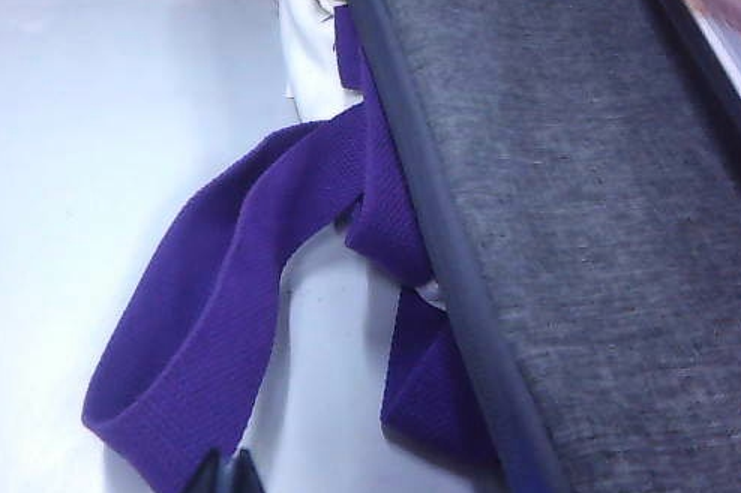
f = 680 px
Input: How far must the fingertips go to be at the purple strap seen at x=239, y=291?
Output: The purple strap seen at x=239, y=291 is 12.4 cm away.
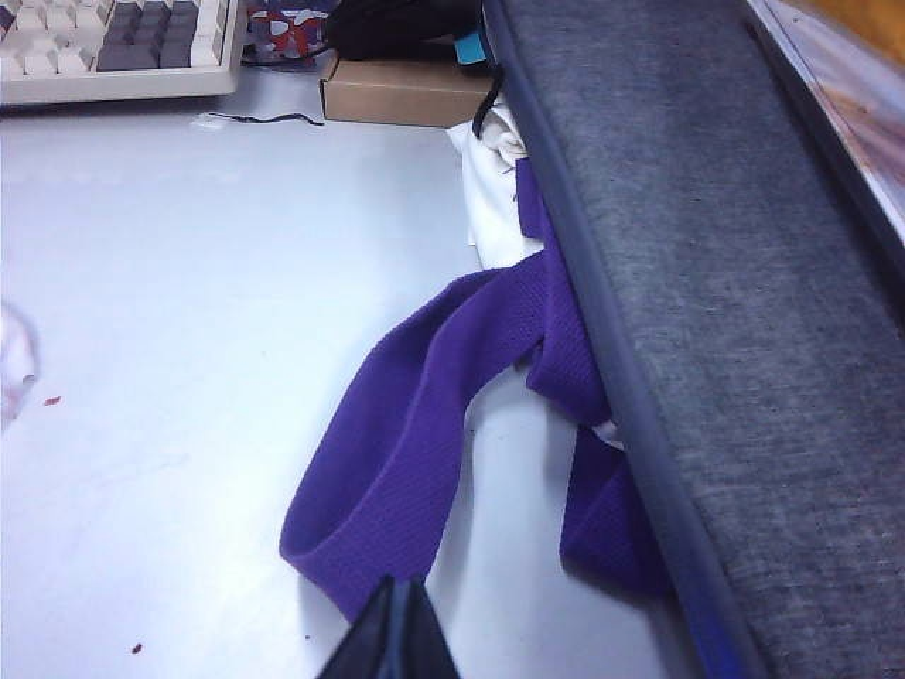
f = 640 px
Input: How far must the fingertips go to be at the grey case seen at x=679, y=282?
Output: The grey case seen at x=679, y=282 is 14.8 cm away.
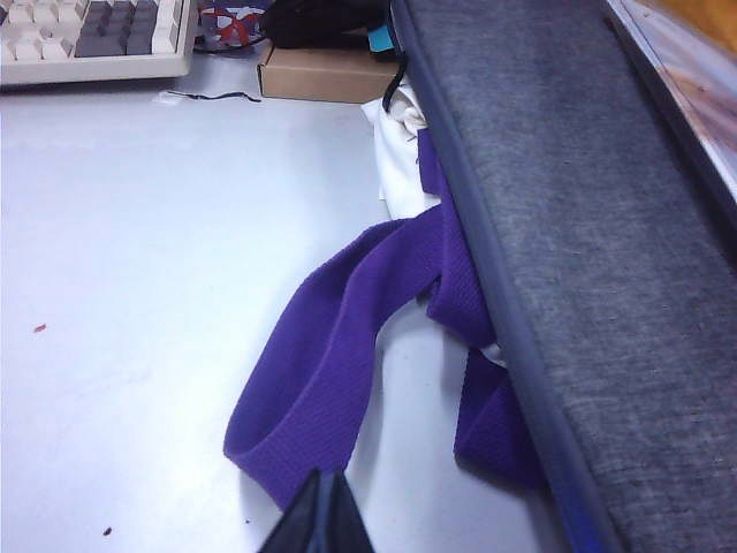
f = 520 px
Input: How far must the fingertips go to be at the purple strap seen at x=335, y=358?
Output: The purple strap seen at x=335, y=358 is 11.6 cm away.
